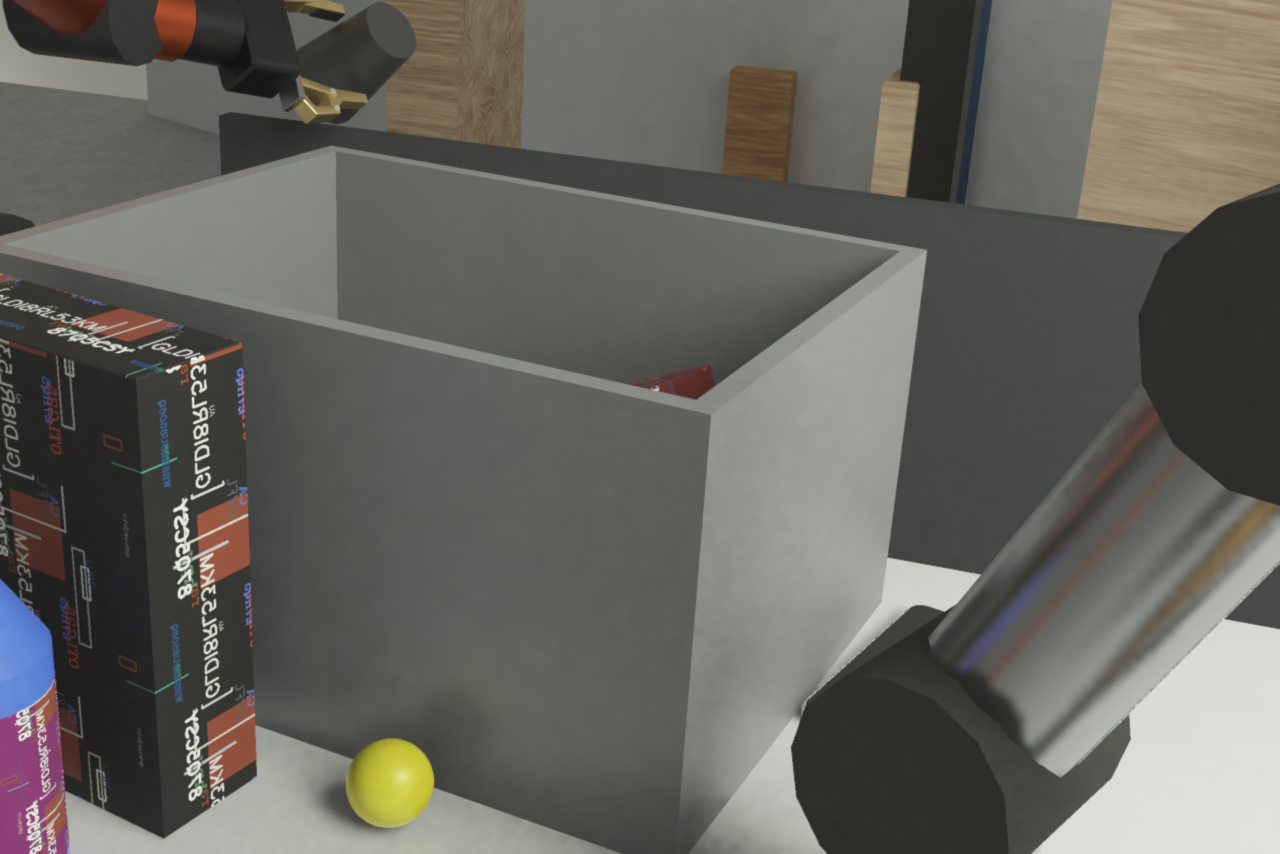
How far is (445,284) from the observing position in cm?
102.8

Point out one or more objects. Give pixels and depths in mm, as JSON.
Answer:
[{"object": "cup", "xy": [359, 52], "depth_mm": 1306}]

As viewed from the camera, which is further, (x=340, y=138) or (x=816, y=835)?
(x=340, y=138)

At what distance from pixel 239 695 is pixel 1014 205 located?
3.134 meters

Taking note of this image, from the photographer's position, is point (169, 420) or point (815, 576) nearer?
point (169, 420)

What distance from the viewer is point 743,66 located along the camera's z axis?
3.957 metres

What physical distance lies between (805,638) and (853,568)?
74 millimetres

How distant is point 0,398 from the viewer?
2.255 feet

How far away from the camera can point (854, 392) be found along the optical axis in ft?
2.694

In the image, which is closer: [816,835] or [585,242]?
[816,835]

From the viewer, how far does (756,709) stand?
0.784 metres

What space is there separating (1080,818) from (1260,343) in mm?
394

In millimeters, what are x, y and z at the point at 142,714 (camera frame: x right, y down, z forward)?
(-216, 125, 701)

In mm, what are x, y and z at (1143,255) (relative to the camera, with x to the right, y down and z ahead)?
(393, -134, 1260)

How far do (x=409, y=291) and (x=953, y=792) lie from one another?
58.9 centimetres

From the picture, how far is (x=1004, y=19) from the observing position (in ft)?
11.618

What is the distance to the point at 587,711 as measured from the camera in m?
0.714

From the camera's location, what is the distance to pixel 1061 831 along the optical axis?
767 mm
